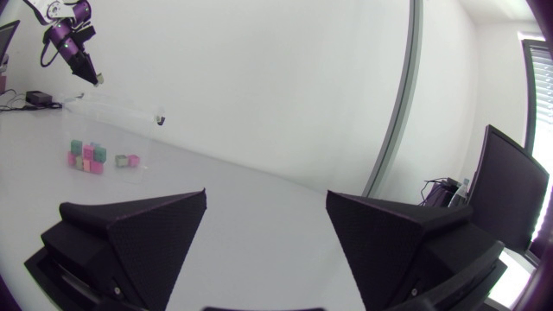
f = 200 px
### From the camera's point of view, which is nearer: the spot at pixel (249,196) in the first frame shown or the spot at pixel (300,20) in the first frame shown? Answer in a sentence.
That's the spot at pixel (249,196) in the first frame shown.

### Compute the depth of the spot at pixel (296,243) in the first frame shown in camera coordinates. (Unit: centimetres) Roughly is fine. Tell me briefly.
About 40 cm.

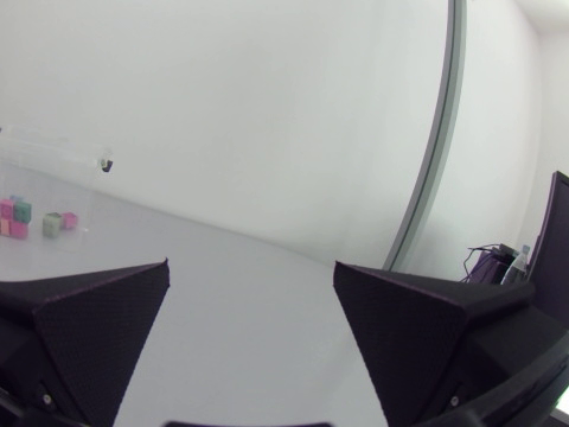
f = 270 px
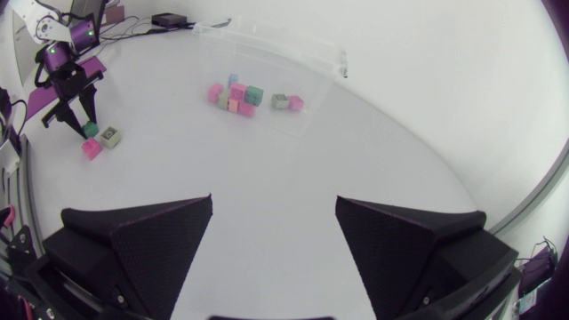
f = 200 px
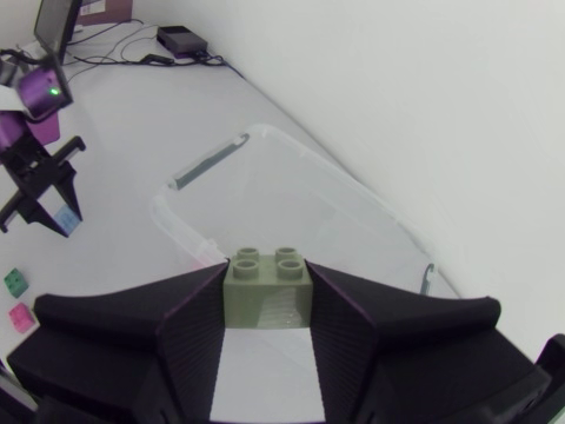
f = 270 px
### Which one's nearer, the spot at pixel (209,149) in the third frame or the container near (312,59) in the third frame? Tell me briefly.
Going with the container near (312,59) in the third frame.

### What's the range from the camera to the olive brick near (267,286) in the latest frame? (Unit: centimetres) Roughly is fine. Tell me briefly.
About 9 cm.

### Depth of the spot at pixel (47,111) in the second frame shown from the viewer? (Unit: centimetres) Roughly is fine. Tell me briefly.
Depth: 56 cm.

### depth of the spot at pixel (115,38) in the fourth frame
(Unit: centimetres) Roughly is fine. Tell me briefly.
Roughly 76 cm.

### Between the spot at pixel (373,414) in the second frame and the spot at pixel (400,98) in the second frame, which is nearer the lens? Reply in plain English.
Should be the spot at pixel (373,414) in the second frame.

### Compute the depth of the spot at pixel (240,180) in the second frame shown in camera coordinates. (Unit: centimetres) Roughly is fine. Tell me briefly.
About 78 cm from the camera.

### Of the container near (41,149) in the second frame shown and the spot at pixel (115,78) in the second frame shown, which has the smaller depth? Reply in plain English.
Looks like the container near (41,149) in the second frame shown.

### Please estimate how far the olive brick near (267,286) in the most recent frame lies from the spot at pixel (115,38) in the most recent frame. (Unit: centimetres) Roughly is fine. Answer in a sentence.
I'd say 119 cm.

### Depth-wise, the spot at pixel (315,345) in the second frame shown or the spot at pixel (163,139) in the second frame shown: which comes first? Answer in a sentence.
The spot at pixel (315,345) in the second frame shown is closer.

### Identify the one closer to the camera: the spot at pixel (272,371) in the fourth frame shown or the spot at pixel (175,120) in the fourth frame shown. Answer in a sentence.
The spot at pixel (272,371) in the fourth frame shown is nearer.

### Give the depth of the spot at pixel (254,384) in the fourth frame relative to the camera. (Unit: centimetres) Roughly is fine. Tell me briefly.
Somewhere near 29 cm.

